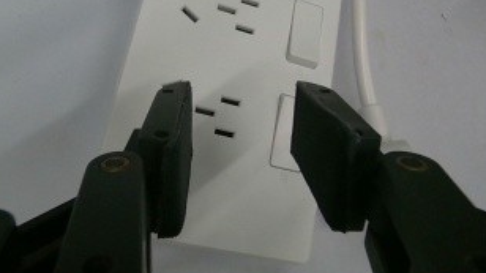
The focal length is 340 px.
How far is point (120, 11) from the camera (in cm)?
15.8
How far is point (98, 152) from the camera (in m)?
0.144
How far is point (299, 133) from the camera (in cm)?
10.0
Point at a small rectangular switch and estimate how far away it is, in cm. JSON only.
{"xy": [308, 13], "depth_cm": 14.9}
